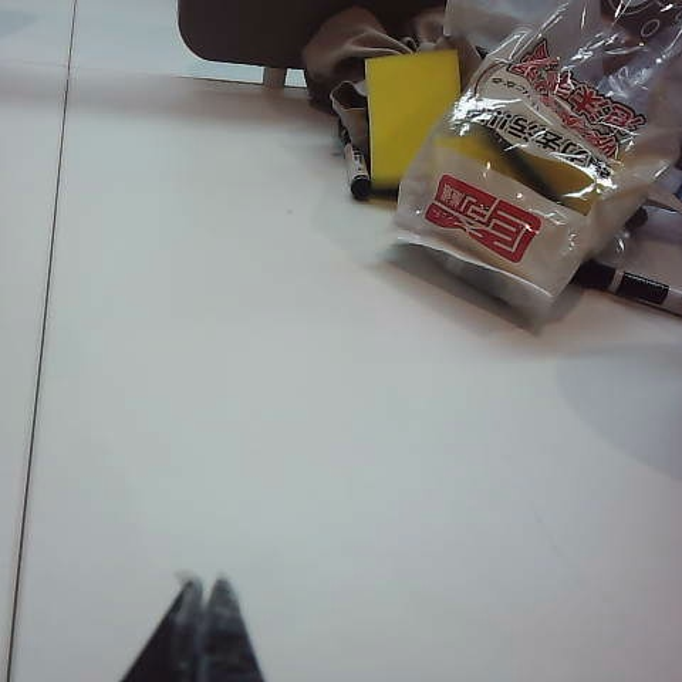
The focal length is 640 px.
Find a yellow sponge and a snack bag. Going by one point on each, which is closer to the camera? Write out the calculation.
Yellow sponge: pixel (414, 88), depth: about 48.9 cm
Snack bag: pixel (532, 174), depth: about 37.6 cm
Depths: 37.6 < 48.9
Closer: snack bag
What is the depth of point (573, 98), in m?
0.422
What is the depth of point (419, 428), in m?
0.298
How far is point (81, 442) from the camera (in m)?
0.262
